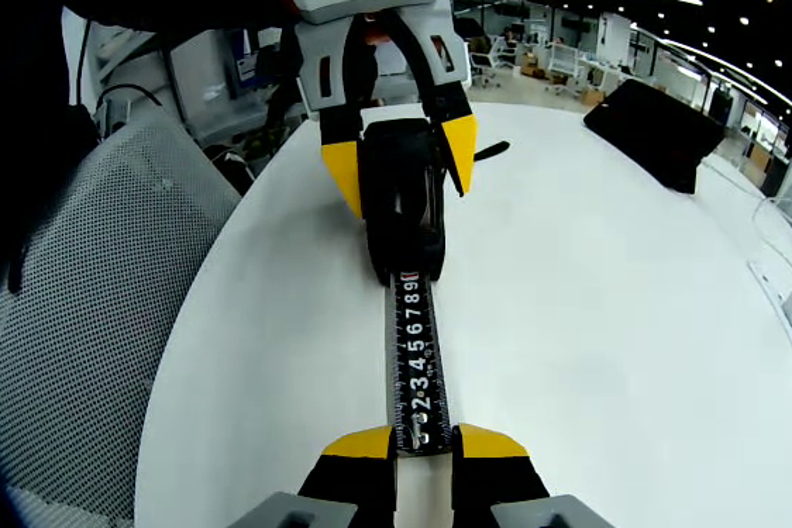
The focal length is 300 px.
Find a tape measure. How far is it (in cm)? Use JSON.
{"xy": [420, 421], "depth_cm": 11.7}
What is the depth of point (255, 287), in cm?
18.6
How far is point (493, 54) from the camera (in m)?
3.258
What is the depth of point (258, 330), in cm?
16.3
